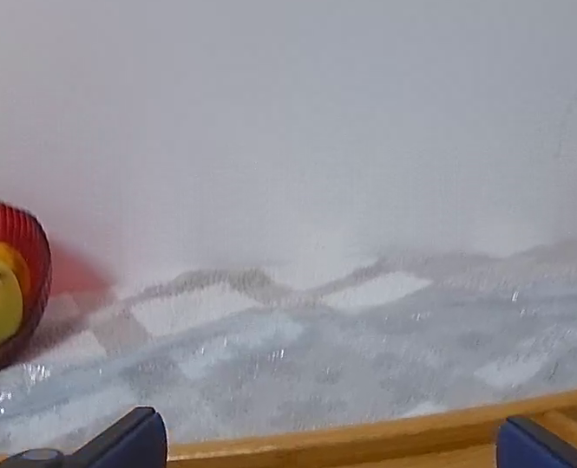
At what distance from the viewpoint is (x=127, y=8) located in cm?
56.8

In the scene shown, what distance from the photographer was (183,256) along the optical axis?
653 mm

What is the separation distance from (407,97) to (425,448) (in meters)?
0.36

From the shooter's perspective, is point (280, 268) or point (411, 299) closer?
point (411, 299)

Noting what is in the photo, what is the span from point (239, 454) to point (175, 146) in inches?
14.72

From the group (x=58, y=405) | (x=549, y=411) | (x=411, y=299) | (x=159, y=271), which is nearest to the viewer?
(x=549, y=411)

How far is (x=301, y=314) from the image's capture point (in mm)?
502

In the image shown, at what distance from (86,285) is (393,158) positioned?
1.155 ft

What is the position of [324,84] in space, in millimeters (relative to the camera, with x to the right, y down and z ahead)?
(32, -136, 575)

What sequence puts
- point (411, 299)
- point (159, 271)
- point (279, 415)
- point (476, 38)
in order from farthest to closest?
point (159, 271), point (476, 38), point (411, 299), point (279, 415)

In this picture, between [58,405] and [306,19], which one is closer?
[58,405]

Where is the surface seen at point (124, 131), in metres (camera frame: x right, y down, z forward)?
(-0.161, -0.101, 0.613)

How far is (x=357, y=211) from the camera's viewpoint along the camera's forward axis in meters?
0.61

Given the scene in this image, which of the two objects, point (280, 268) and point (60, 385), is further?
point (280, 268)

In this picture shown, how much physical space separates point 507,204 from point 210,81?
0.30 metres

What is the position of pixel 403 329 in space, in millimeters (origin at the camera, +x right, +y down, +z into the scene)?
(79, 66, 440)

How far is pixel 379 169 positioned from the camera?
59.8 centimetres

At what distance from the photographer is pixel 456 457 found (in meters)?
0.29

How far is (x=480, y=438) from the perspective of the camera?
11.43 inches

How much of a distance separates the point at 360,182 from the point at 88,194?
0.28m

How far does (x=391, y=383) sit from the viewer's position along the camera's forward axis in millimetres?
379

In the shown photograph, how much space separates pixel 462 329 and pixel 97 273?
409mm

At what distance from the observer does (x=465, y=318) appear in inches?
17.11
